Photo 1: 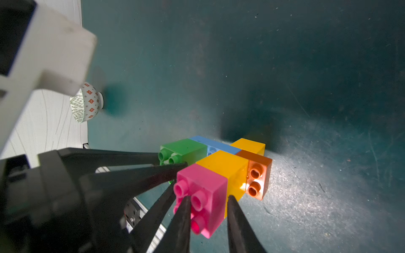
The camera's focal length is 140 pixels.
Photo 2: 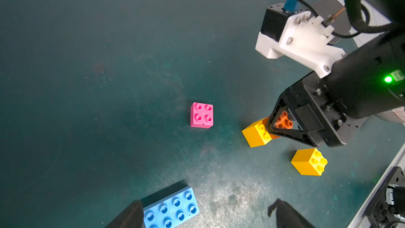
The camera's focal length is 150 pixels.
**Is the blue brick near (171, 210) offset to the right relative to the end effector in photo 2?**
No

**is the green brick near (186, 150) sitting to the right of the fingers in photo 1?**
No

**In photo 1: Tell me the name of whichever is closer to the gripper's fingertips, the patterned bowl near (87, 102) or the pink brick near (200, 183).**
The pink brick

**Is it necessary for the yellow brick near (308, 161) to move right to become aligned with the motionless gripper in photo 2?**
No

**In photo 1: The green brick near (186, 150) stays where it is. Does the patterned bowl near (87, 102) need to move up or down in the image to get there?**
Down

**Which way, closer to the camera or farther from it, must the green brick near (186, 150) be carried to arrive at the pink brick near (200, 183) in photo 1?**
Closer

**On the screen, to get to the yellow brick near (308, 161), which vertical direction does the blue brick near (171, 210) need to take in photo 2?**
Up

